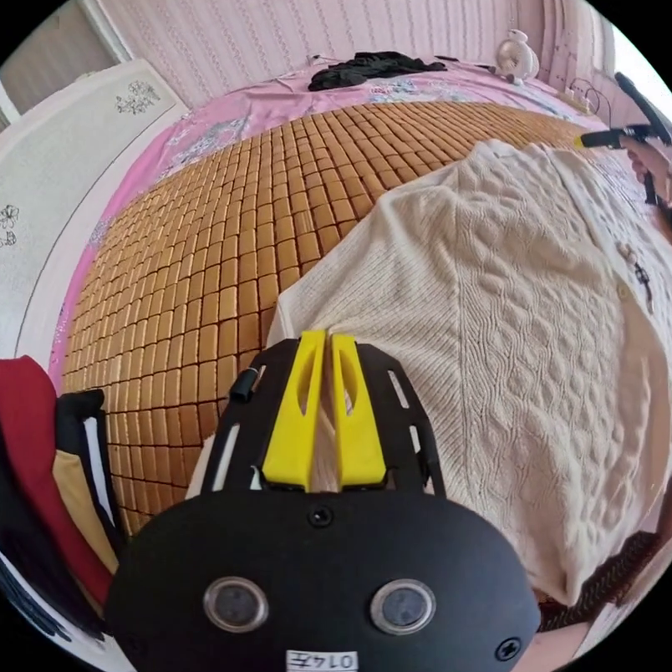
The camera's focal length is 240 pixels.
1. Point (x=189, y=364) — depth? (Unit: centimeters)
~21.5 cm.
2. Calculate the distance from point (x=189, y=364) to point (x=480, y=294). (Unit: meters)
~0.286 m.
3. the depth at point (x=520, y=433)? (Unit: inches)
~5.2 in.
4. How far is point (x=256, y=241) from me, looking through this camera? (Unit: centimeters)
~26.3 cm.
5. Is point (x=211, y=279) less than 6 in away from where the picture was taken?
Nope.
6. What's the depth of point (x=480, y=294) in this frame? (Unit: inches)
~7.1 in.
